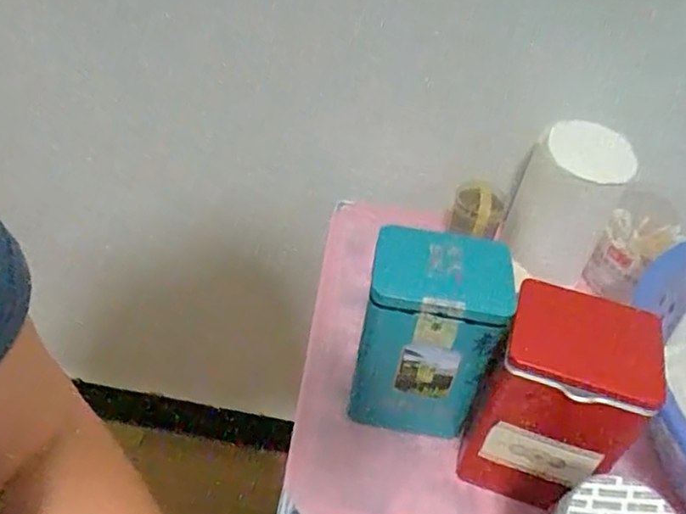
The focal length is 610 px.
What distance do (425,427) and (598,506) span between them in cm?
16.0

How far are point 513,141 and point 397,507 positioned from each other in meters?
0.35

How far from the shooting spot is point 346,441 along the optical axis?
441 millimetres

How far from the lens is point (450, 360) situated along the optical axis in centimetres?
38.1

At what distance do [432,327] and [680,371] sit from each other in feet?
0.72

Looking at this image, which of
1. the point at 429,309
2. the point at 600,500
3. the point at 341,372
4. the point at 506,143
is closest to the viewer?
the point at 600,500

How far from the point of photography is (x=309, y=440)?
17.09 inches

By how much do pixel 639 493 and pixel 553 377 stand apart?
6.7cm

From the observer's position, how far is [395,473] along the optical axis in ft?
1.39

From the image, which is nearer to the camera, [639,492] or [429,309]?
[639,492]

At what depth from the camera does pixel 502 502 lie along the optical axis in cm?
41.5

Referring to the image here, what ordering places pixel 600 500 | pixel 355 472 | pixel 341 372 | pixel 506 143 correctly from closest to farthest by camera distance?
pixel 600 500
pixel 355 472
pixel 341 372
pixel 506 143

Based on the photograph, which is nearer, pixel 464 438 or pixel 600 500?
pixel 600 500

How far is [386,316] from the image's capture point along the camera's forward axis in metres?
0.37

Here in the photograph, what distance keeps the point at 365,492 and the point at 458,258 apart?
0.567ft

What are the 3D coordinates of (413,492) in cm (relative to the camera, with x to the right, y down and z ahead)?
(4.9, 16.1, 41.5)

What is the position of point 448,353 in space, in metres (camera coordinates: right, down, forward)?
(0.066, 0.060, 0.377)

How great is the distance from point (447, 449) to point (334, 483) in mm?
87

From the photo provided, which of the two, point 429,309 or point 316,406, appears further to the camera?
point 316,406

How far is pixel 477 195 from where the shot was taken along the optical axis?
54.8 cm

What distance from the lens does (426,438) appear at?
1.458ft

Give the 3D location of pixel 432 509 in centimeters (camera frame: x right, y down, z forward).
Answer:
(6.0, 17.0, 40.8)

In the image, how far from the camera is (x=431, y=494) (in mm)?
415
